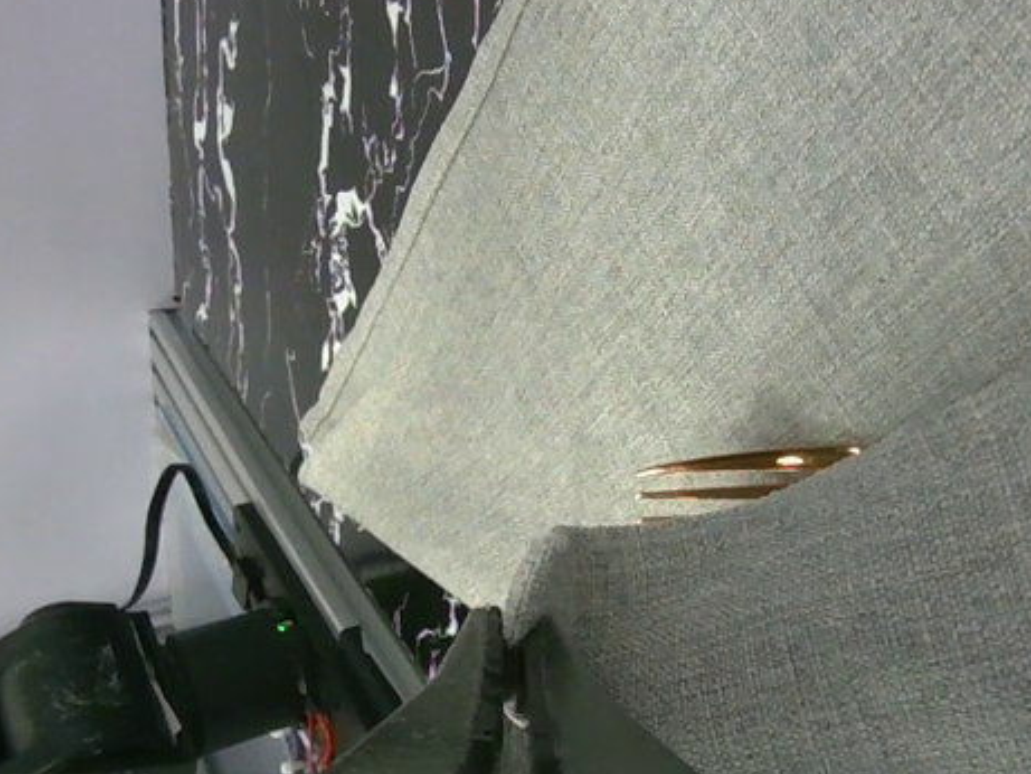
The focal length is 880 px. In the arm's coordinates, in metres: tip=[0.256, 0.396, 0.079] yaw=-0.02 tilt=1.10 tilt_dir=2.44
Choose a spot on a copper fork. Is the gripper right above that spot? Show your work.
Copper fork: at (768, 470)
Spot straight below the gripper: (769, 561)
Gap right in the picture ≈ 0.006 m
Gap up in the picture ≈ 0.022 m
Picture right, in the arm's axes = (cos(yaw), sin(yaw)) = (cos(-0.02), sin(-0.02)) = (1.000, -0.020)
Picture up, in the arm's axes = (-sin(yaw), cos(yaw)) = (0.020, 1.000)
Move = gap right · picture right + gap up · picture up = 0.006 · (1.000, -0.020) + 0.022 · (0.020, 1.000) = (0.006, 0.022) m
New position = tip + move = (0.256, 0.396) + (0.006, 0.022) = (0.262, 0.418) m
Length of the move = √(0.006² + 0.022²) = 0.023 m
Lined up (within 0.02 m)? 0.023 ≥ 0.02, so no
